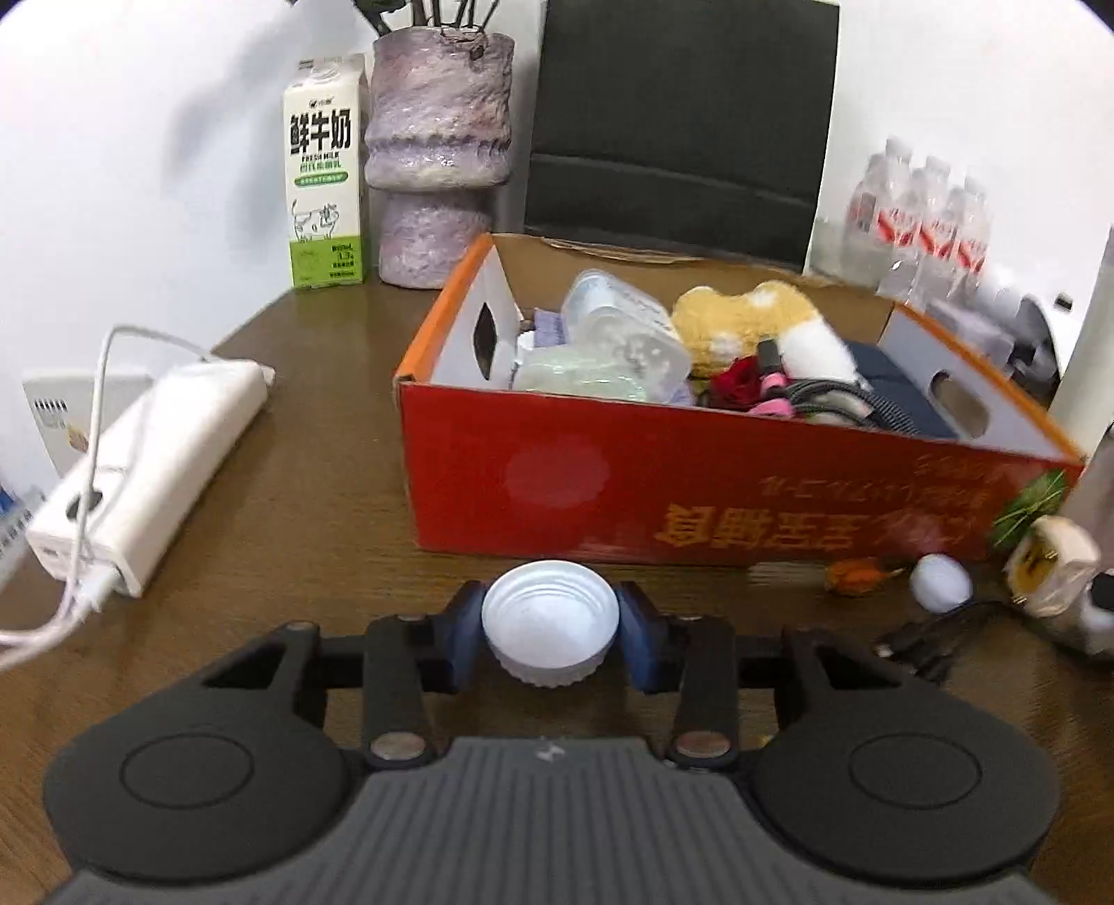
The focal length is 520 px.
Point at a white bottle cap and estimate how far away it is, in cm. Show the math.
Location: (550, 620)
Endpoints: (550, 560), (550, 688)
Span in the image = 688 - 560 = 128 px
True span ≈ 3.4 cm
Depth = focal length * true span / span in the image = 520 * 3.4 / 128 = 13.8 cm
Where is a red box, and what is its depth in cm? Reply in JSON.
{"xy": [626, 488], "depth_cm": 16.6}
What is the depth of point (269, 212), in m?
0.490
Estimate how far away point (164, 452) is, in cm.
18.0
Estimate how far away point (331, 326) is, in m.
0.366
